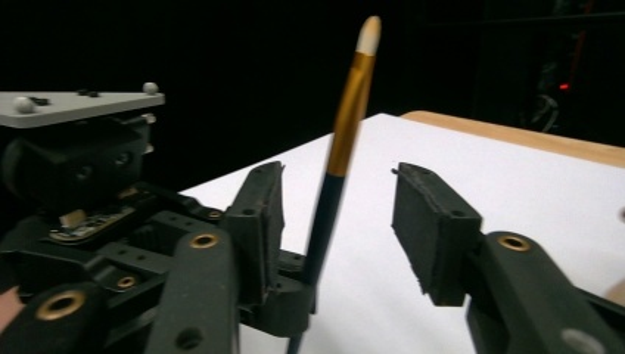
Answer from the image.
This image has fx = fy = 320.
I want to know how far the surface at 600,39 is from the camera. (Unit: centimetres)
139.5

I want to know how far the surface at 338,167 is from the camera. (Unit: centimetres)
9.7

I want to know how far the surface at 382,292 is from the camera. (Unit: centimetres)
25.1

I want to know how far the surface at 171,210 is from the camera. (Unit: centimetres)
17.0

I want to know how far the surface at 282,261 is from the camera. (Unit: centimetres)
12.8

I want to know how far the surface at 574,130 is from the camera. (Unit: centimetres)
157.5

